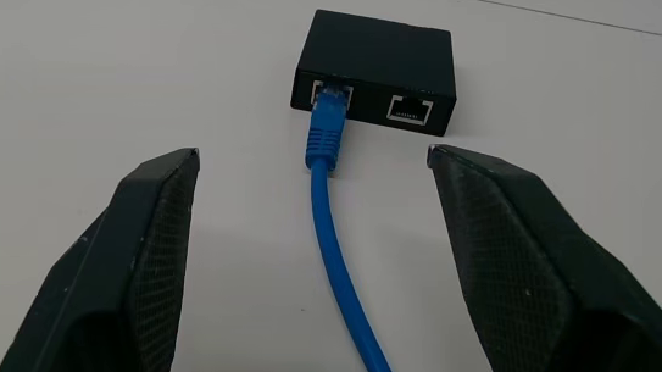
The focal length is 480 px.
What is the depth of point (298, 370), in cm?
10.8
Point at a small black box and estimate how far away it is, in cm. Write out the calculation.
Position in the image: (391, 67)
Edges: (302, 57), (454, 85)
Apparent size = sqrt((454 - 302)^2 + (85 - 57)^2) = 155 px
Actual size: about 5.5 cm
Distance = focal length * actual size / apparent size = 480 * 5.5 / 155 = 17.0 cm
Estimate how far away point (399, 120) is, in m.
0.17
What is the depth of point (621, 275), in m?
0.06
